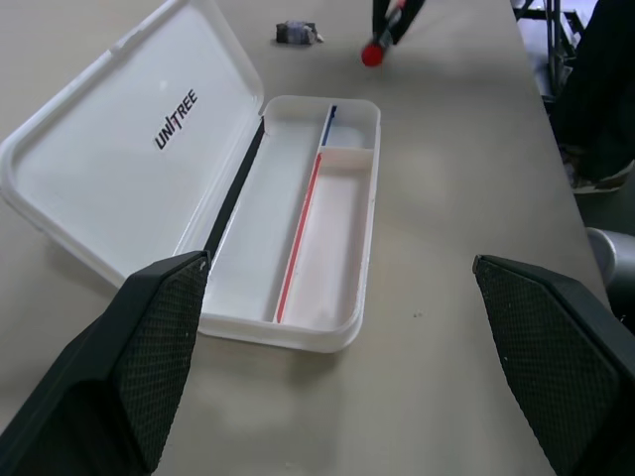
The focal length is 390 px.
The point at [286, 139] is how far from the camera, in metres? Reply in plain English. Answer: From where the picture was taken, the point at [286, 139] is about 0.291 metres away.
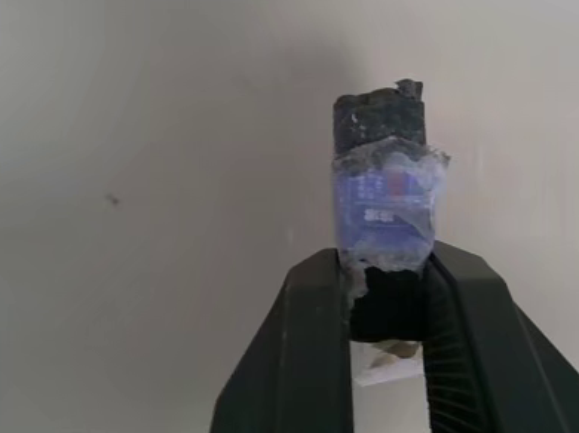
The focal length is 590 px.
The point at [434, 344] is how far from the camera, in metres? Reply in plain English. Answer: From where the picture was taken, the point at [434, 344] is about 0.077 metres away.
